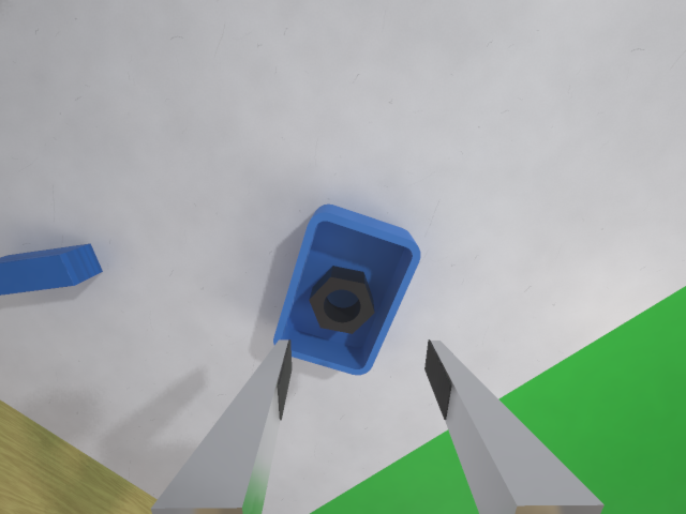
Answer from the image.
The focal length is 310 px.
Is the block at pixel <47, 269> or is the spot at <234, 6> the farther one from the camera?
block at pixel <47, 269>

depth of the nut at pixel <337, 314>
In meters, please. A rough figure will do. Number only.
0.22

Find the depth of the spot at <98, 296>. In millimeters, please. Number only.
234

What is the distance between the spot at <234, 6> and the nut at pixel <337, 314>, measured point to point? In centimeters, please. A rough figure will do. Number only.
19

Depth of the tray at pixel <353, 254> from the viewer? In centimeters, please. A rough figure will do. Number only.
21

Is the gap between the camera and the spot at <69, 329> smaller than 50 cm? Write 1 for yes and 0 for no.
1

